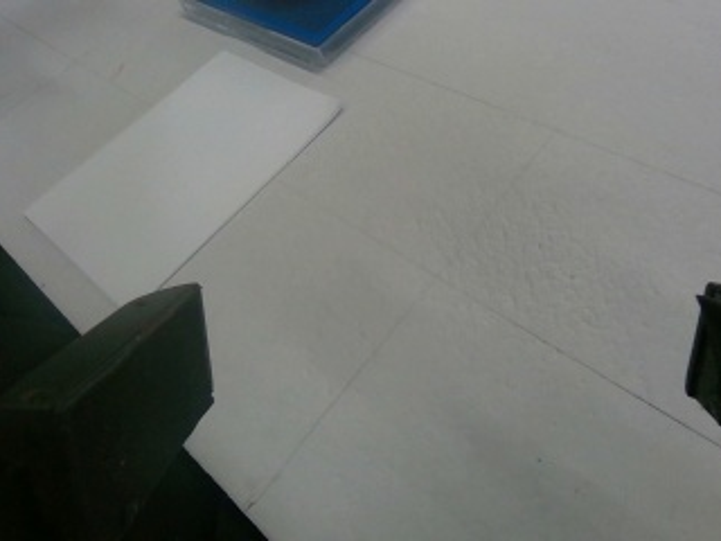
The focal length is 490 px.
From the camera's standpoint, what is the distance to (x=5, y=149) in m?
0.308

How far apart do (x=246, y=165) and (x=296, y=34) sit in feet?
0.279

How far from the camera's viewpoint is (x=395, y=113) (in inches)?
9.74

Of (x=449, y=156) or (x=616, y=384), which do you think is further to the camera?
(x=449, y=156)

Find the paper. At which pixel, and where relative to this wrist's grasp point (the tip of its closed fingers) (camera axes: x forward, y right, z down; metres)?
[183,170], offset (0.151, -0.110, -0.058)

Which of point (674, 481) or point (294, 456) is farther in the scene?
point (294, 456)

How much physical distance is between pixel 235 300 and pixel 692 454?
0.175 m

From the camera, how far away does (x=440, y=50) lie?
264mm

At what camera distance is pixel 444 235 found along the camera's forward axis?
0.666 ft

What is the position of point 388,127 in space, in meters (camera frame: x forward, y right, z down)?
(0.244, 0.014, -0.071)

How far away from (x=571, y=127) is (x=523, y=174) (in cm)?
3.5

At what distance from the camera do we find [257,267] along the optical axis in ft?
0.716

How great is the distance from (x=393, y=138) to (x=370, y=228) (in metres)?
0.054

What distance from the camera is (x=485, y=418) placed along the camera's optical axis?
0.162 meters

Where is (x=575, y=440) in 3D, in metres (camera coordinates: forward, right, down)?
(0.152, 0.069, 0.055)

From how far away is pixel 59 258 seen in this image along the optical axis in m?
0.250

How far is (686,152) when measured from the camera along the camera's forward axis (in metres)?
0.195

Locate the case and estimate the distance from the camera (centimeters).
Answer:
[289,25], 28.3 centimeters

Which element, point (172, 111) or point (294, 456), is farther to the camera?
point (172, 111)
